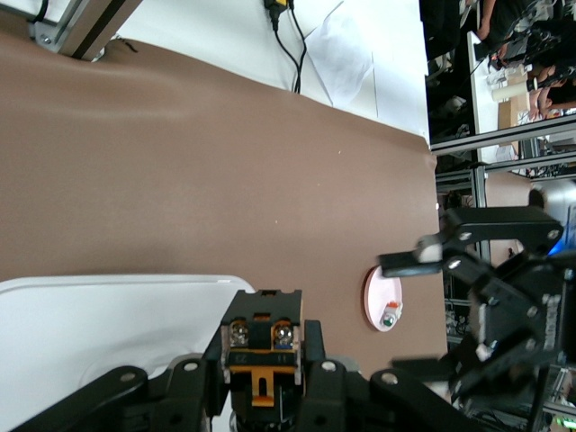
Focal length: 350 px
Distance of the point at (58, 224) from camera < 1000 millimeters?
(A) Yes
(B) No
A

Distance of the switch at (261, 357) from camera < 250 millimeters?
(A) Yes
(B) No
A

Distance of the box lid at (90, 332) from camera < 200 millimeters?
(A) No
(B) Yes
A

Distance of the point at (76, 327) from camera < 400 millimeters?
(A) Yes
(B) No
A

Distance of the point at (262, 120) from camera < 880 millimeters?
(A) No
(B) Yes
B

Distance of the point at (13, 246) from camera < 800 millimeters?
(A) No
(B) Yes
B

